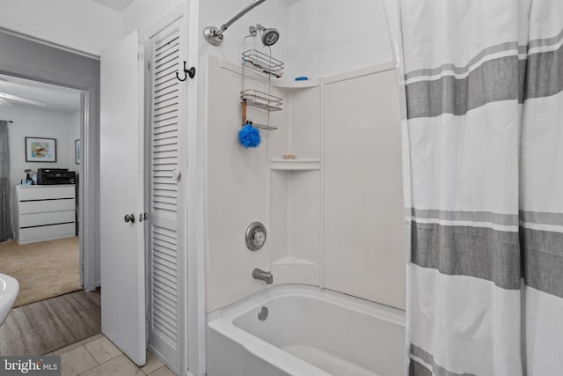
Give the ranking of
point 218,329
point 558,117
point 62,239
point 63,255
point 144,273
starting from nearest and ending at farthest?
point 558,117
point 218,329
point 144,273
point 63,255
point 62,239

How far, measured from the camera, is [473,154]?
2.44ft

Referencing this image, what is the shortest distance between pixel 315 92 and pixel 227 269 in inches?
50.6

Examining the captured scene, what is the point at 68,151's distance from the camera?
5.65 meters

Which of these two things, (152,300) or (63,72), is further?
(63,72)

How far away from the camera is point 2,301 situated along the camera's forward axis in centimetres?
81

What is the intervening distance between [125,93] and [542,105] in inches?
79.3

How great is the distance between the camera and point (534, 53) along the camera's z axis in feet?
2.22

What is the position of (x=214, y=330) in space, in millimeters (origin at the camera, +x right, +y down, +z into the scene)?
(-363, 769, 1502)

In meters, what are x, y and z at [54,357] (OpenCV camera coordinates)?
(-1.38, 1.02, 1.69)

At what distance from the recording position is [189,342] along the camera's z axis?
1.59 metres

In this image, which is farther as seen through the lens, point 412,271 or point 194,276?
point 194,276

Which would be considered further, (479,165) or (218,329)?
(218,329)

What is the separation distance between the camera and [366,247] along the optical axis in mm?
1696

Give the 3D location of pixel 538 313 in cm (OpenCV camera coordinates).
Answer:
(60, 29, 65)

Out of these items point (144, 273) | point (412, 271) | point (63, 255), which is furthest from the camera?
point (63, 255)

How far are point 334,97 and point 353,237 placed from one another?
0.91 meters

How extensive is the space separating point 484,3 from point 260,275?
159 cm

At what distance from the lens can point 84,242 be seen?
111 inches

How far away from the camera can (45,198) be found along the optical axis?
16.1 feet

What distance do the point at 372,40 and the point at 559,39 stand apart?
1173mm

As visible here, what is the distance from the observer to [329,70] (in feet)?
6.15

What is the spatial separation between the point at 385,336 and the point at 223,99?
161 centimetres
